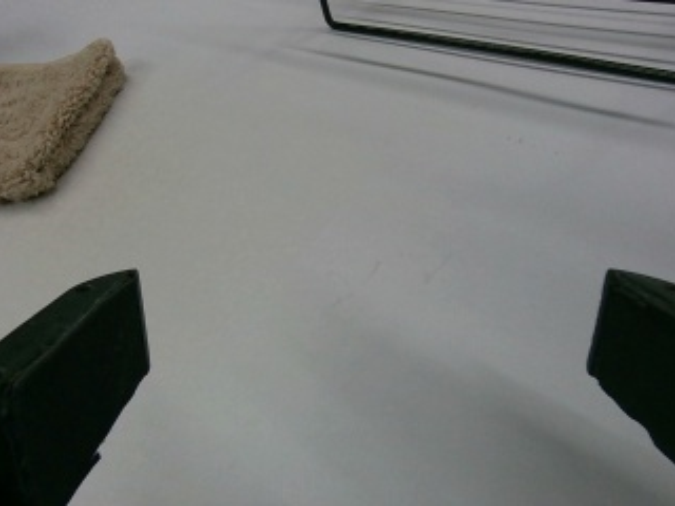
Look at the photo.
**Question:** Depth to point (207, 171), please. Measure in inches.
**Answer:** 8.8 inches

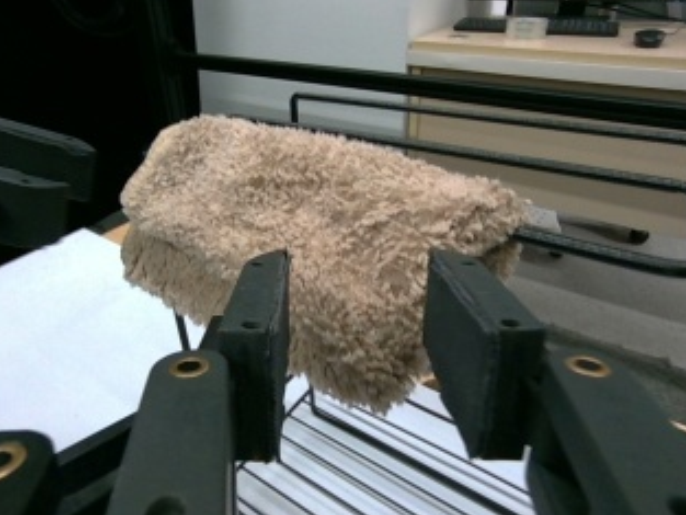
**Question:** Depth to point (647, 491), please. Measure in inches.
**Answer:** 1.8 inches

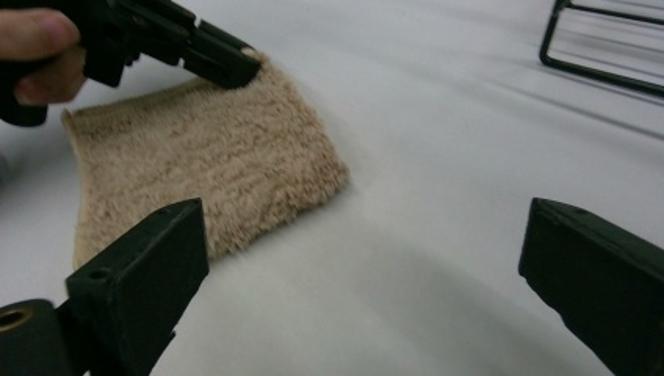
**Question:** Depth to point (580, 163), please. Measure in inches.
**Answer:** 5.8 inches

